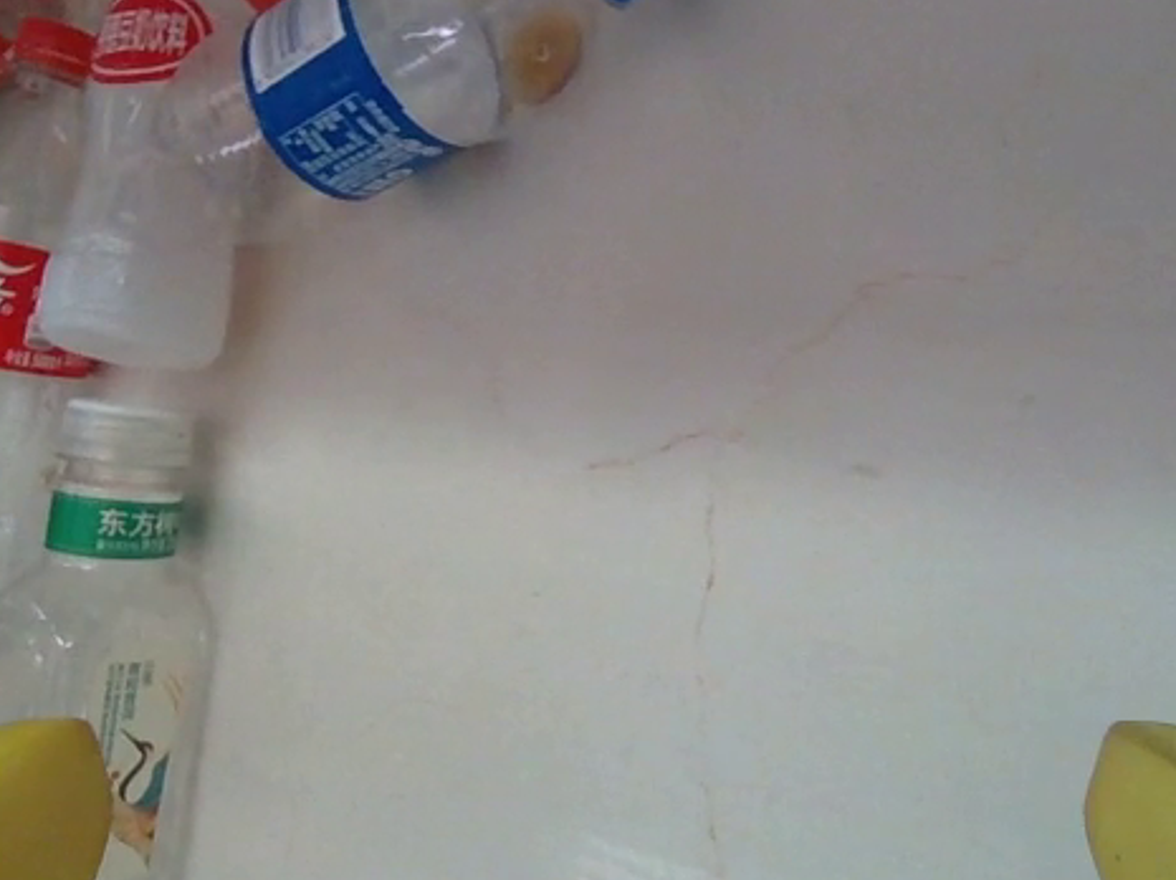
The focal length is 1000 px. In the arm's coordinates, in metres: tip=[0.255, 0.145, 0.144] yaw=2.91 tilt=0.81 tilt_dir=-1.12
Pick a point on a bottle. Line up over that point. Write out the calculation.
Bottle: at (97, 638)
Going straight down, the gripper lands at: (951, 652)
Gap right in the picture ~ -0.243 m
Gap up in the picture ~ -0.008 m
Picture right, in the arm's axes = (cos(yaw), sin(yaw)) = (cos(2.91), sin(2.91)) = (-0.973, 0.230)
Picture up, in the arm's axes = (-sin(yaw), cos(yaw)) = (-0.230, -0.973)
Move = gap right * picture right + gap up * picture up = -0.243 * (-0.973, 0.230) + (-0.008) * (-0.230, -0.973) = (0.238, -0.048) m
Target = tip + move = (0.255, 0.145) + (0.238, -0.048) = (0.493, 0.097) m
Length of the move = sqrt(0.238**2 + (-0.048)**2) = 0.243 m
Lined up already (within 0.02 m)? 0.243 >= 0.02, so no
